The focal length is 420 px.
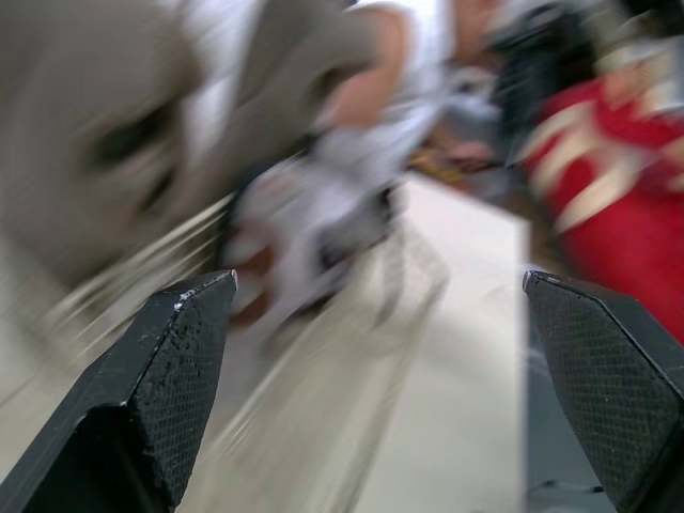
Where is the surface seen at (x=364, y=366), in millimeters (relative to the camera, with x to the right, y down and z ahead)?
(18, 108, 411)

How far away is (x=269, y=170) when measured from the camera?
23.2 centimetres

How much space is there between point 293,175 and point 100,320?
117mm

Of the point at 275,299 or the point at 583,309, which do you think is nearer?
the point at 583,309

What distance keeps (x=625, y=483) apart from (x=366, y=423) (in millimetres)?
316

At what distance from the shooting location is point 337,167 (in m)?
0.265

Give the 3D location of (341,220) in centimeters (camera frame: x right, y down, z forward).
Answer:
(-0.3, -1.9, 23.0)

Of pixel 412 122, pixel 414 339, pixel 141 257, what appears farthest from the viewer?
pixel 412 122

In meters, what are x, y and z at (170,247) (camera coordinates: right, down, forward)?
(-0.084, -0.004, 0.199)

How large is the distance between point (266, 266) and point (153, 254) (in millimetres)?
58

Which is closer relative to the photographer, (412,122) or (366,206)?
(366,206)

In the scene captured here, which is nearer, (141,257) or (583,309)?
(583,309)

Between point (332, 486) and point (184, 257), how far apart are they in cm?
20.9

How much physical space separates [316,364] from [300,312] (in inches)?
6.92

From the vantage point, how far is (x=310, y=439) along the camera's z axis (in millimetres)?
336

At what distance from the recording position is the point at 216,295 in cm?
8.8

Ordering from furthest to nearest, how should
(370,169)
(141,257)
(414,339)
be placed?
(414,339) > (370,169) > (141,257)

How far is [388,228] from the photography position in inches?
11.53

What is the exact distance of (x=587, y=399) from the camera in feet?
0.252

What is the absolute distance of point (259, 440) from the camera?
323 mm

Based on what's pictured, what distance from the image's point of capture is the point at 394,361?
16.75 inches

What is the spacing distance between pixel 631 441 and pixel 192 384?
0.239 feet

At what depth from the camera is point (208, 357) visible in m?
0.084
